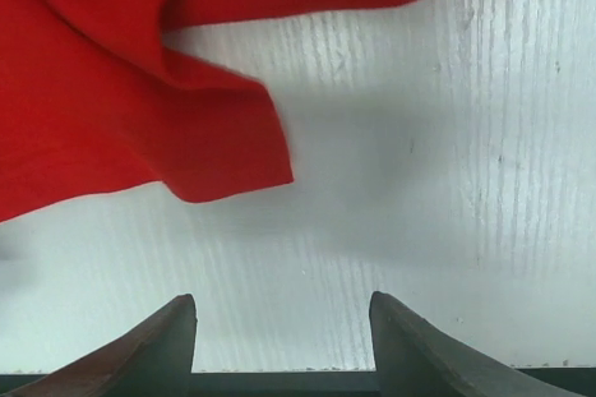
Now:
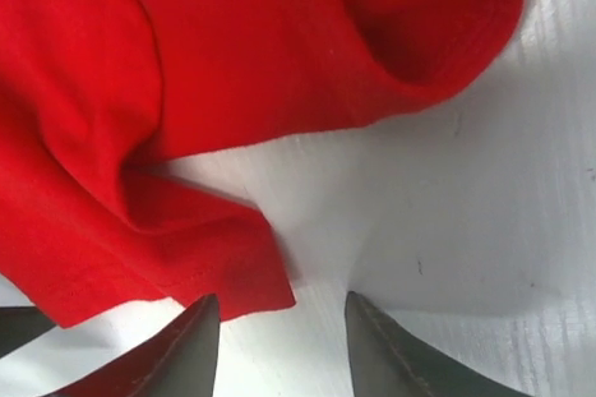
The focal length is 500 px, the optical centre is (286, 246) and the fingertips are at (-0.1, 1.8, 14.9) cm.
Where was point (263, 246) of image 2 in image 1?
[267, 120]
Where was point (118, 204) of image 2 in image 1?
[156, 64]
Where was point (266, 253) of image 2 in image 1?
[269, 127]
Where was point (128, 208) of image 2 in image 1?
[166, 70]
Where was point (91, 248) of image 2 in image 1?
[47, 126]
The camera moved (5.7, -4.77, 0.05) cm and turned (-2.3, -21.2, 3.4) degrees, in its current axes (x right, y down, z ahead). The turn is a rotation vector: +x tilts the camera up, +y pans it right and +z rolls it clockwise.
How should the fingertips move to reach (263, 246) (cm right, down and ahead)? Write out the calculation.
In image 1: (267, 120)
Lens distortion: small
Corrected for the turn = (267, 120) rotated by (2.3, 21.2, -3.4) degrees = (450, 86)
Parallax in x = 450 - 263 = 187 px
Pixels from centre = 450 - 286 = 164 px
Depth = (focal length × move right - pixels from centre × move ahead) / parallax = (500 × 5.7 - 164 × 0.05) / 187 = (2850 - 8.2) / 187 = 2841.8 / 187 = 15.2 cm
Right of the camera = (x - centre x) × depth / focal length = (263 - 286) × 15.2 / 500 = -0.7 cm
Down from the camera = (y - centre y) × depth / focal length = (246 - 246) × 15.2 / 500 = 0.0 cm
From the fingertips = (right, down, depth) - fingertips = (-0.7, 0.0, 15.2) - (-0.1, 1.8, 14.9) = (-0.6, -1.8, 0.3) cm
If I closed now, would that point be between the fingertips? no
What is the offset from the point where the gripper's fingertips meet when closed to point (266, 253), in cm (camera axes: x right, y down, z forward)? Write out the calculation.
In image 1: (269, 127)
Lens distortion: small
Corrected for the turn = (269, 127) rotated by (2.3, 21.2, -3.4) degrees = (453, 94)
Parallax in x = 453 - 266 = 187 px
Pixels from centre = 453 - 286 = 167 px
Depth = (focal length × move right - pixels from centre × move ahead) / parallax = (500 × 5.7 - 167 × 0.05) / 187 = (2850 - 8.35) / 187 = 2841.65 / 187 = 15.2 cm
Right of the camera = (x - centre x) × depth / focal length = (266 - 286) × 15.2 / 500 = -0.6 cm
Down from the camera = (y - centre y) × depth / focal length = (253 - 246) × 15.2 / 500 = 0.2 cm
From the fingertips = (right, down, depth) - fingertips = (-0.6, 0.2, 15.2) - (-0.1, 1.8, 14.9) = (-0.5, -1.6, 0.3) cm
If I closed now, would that point be between the fingertips? maybe
